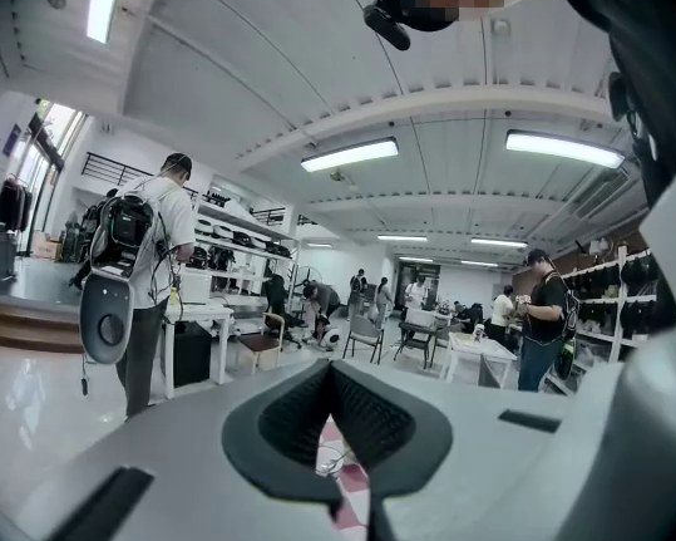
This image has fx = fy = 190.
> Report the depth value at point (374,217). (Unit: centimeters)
~455 cm.
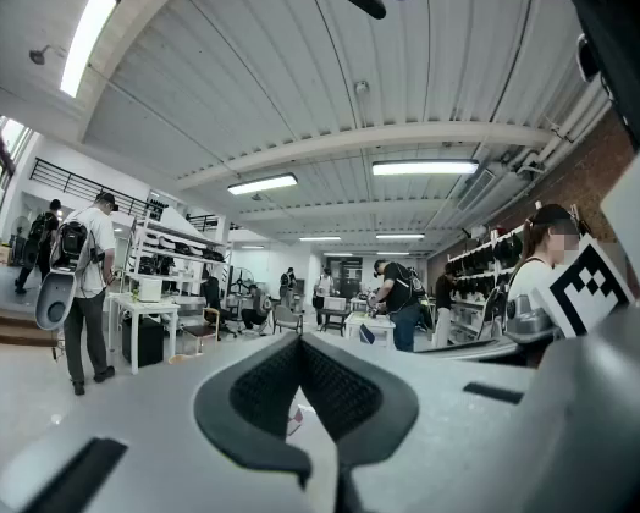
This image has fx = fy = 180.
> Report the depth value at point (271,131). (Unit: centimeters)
~183 cm.
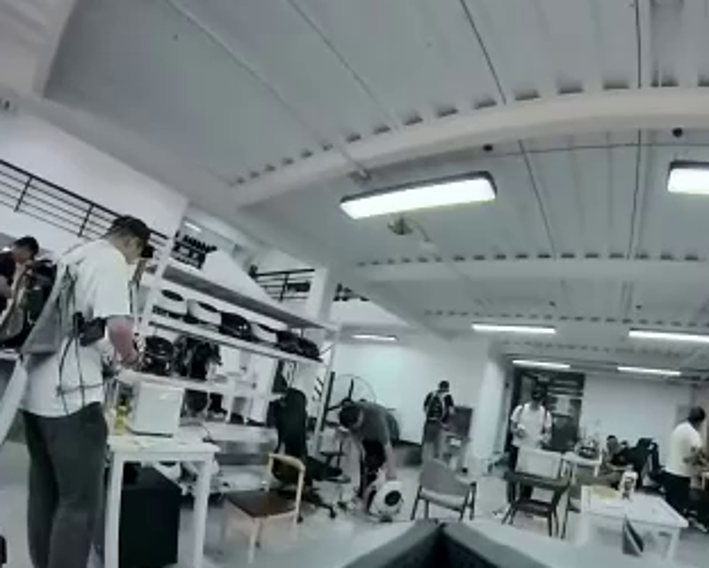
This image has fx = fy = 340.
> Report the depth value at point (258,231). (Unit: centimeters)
~382 cm.
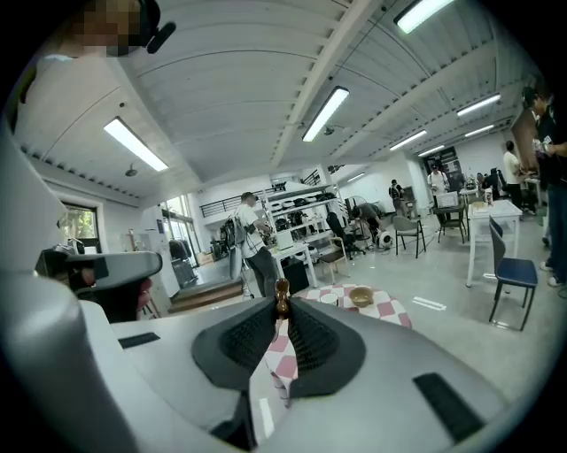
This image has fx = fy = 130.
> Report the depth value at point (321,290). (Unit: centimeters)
~78 cm.
